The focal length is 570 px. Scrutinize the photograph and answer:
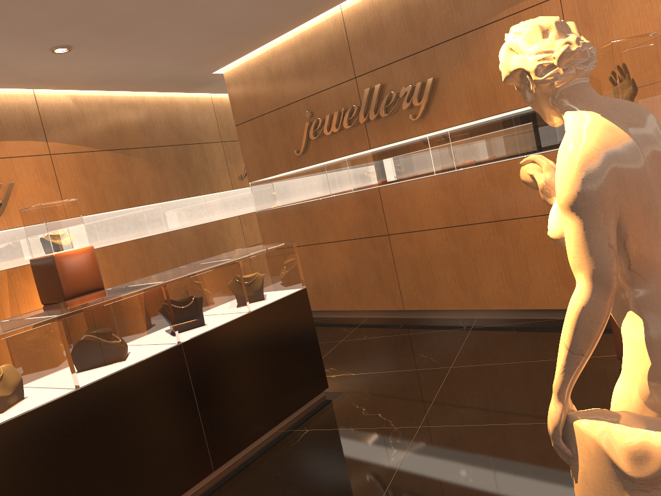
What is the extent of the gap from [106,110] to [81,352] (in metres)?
5.13

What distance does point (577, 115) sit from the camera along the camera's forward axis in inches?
50.5

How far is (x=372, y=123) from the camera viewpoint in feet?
19.3

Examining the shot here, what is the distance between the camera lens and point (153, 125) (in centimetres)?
772

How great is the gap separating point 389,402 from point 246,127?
4460 mm

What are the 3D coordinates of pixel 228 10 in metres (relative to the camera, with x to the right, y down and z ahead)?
(-0.92, -2.16, 5.20)

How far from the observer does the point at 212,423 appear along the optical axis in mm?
3429

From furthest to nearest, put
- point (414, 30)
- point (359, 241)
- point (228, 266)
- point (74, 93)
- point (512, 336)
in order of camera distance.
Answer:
point (74, 93) → point (359, 241) → point (414, 30) → point (512, 336) → point (228, 266)

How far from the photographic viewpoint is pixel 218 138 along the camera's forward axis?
8703 mm

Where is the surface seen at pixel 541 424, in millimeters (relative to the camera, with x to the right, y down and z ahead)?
(1180, 988, 3205)

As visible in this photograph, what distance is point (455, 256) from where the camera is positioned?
5.55 metres

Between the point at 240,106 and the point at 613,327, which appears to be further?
the point at 240,106

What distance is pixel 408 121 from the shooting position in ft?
18.3

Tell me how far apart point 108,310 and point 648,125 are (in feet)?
8.44

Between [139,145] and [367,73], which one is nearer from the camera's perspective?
[367,73]

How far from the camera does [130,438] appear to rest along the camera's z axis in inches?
117

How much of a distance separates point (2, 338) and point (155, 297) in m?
0.84

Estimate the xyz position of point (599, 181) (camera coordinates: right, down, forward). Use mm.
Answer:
(563, -139, 1195)

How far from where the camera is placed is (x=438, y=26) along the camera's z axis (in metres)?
5.13

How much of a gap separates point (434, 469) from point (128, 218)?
5474 millimetres

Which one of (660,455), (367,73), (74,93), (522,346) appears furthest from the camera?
(74,93)

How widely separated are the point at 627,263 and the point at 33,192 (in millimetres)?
6375

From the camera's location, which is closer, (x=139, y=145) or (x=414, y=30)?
(x=414, y=30)
